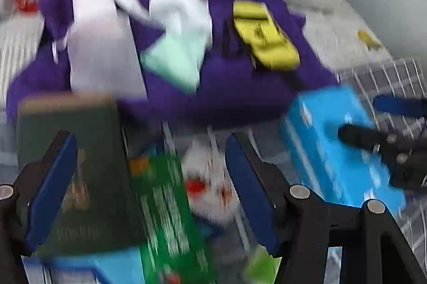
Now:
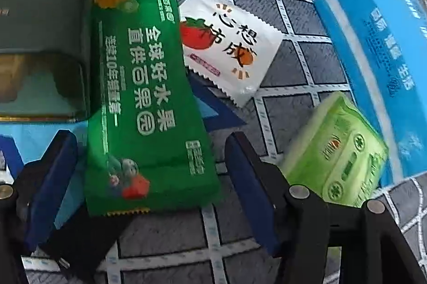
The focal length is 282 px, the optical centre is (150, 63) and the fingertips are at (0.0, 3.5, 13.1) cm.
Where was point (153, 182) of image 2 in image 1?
[182, 277]
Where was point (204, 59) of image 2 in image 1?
[201, 203]
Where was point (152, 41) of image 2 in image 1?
[168, 196]
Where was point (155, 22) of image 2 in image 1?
[168, 180]
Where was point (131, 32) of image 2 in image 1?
[155, 191]
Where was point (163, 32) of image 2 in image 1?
[174, 187]
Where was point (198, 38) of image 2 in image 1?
[196, 188]
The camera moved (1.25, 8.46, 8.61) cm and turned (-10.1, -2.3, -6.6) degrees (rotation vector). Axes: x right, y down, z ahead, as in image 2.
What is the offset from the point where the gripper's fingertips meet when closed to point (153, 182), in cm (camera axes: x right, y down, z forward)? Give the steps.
Same point in image 1: (182, 277)
Lens distortion: too large to triangulate
Estimated depth ≈ 10.5 cm
Right of the camera ≈ 0.1 cm
Down from the camera ≈ 4.7 cm
From the fingertips = (right, down, depth) − fingertips = (0.1, 4.7, 10.5) − (0.0, 3.5, 13.1) = (0.1, 1.2, -2.6) cm
Is that point where the fingertips would close? maybe
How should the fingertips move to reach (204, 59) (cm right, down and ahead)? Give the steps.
Same point in image 1: (201, 203)
Lens distortion: too large to triangulate
Estimated depth ≈ 14.7 cm
Right of the camera = (x − centre x) × depth ÷ focal length = (204 − 150) × 14.7 ÷ 282 = 2.8 cm
Down from the camera = (y − centre y) × depth ÷ focal length = (59 − 63) × 14.7 ÷ 282 = -0.2 cm
From the fingertips = (right, down, depth) − fingertips = (2.8, -0.2, 14.7) − (0.0, 3.5, 13.1) = (2.8, -3.7, 1.6) cm
Is that point where the fingertips would close? no
